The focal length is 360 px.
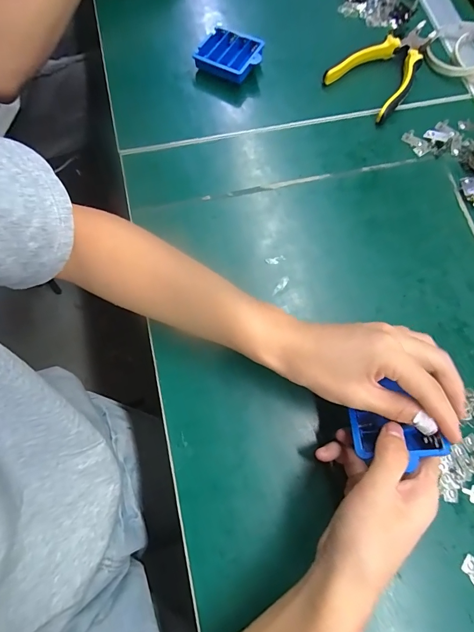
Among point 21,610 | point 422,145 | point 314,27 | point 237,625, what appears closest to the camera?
point 237,625

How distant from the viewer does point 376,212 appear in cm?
40.6

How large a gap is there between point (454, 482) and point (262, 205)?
329mm

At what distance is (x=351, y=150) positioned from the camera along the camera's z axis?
1.407ft

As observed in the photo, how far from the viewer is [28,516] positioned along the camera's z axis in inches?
14.25

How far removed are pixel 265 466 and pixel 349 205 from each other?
29.4 cm

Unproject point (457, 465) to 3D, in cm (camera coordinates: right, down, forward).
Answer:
(20.2, 13.7, 32.5)

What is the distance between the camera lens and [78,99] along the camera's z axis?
0.654m

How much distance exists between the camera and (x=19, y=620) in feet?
1.158

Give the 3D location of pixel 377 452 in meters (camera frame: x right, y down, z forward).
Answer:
(0.099, 0.096, 0.251)

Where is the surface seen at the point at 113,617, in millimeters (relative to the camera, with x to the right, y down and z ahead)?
(-142, 345, 407)

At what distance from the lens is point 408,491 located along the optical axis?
9.82 inches

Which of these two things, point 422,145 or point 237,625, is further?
point 422,145

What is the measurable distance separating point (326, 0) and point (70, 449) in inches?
25.83

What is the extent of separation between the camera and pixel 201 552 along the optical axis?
300 millimetres

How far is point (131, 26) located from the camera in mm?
477

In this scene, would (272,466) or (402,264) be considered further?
(402,264)

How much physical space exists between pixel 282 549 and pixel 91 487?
217 mm

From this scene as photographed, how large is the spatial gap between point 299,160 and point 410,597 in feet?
1.437

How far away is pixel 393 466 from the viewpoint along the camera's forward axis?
0.241m

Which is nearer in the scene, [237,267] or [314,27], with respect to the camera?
[237,267]

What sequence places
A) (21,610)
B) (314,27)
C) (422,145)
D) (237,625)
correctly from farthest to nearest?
(314,27) → (422,145) → (21,610) → (237,625)

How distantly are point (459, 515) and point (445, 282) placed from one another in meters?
0.228
